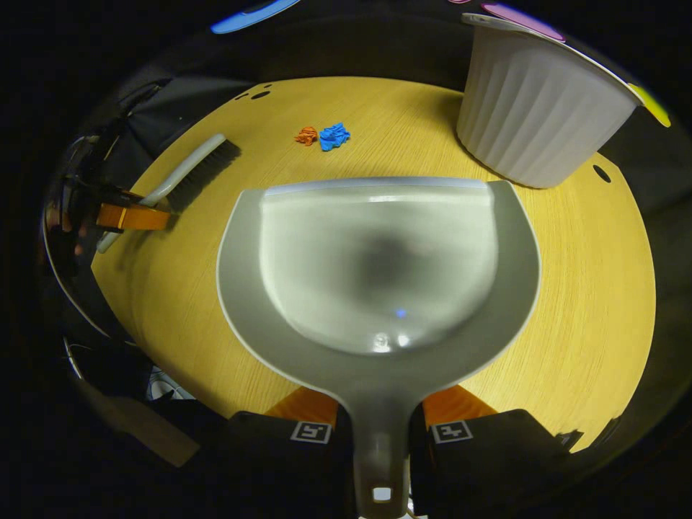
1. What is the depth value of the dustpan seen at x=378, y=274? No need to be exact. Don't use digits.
One hundred fifty-seven millimetres.
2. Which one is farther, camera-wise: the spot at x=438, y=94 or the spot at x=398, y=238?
The spot at x=438, y=94.
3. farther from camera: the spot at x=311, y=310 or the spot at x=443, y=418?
The spot at x=311, y=310.
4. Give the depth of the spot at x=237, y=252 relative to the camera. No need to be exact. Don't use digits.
One hundred fifty-two millimetres.
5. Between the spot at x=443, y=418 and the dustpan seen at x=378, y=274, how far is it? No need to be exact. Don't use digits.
One hundred eleven millimetres.
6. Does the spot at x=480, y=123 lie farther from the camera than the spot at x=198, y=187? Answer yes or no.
No.
